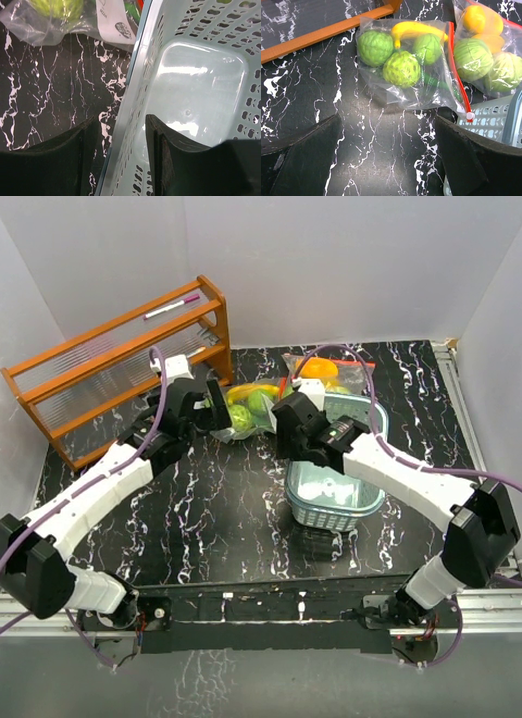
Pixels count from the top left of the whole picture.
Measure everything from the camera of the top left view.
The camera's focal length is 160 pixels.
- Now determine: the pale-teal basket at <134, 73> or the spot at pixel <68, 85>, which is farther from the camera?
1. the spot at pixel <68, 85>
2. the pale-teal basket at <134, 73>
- 1
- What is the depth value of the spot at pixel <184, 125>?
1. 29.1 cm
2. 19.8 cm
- 1
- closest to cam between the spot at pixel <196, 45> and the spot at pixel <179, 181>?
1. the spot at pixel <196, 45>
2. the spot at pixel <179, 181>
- 2
